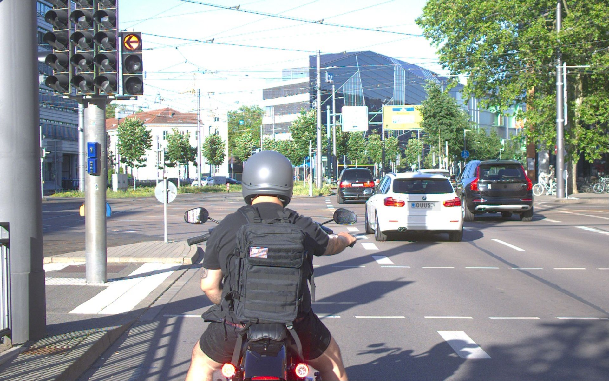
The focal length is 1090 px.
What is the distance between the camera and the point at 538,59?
63356 millimetres

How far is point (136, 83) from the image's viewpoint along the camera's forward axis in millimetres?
13776

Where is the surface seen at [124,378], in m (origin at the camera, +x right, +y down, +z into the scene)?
(-1.31, 1.40, 8.00)

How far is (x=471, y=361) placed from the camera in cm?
885

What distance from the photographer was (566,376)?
816 cm

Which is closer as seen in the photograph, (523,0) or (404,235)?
(404,235)

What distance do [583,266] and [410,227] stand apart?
4.41 meters

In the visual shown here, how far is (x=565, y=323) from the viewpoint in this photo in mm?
11000

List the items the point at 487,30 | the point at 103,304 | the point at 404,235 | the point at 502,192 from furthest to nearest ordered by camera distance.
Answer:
the point at 487,30, the point at 502,192, the point at 404,235, the point at 103,304

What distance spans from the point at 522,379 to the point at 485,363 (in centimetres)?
76

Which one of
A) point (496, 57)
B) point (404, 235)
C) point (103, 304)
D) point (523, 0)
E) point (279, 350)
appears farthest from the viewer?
point (496, 57)

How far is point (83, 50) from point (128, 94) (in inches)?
35.9

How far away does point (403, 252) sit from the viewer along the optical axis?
787 inches

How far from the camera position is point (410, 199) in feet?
70.5

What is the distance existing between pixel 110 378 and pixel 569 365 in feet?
11.9

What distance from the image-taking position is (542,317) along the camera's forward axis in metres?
11.5

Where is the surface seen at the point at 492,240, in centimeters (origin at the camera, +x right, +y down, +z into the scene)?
(410, 116, 2351)

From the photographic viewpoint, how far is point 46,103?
29.4ft

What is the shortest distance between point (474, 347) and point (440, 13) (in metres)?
57.0

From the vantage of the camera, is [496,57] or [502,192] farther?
[496,57]

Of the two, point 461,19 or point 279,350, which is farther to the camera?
point 461,19

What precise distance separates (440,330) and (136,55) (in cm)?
562

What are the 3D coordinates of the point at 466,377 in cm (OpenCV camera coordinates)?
(123, 141, 813)
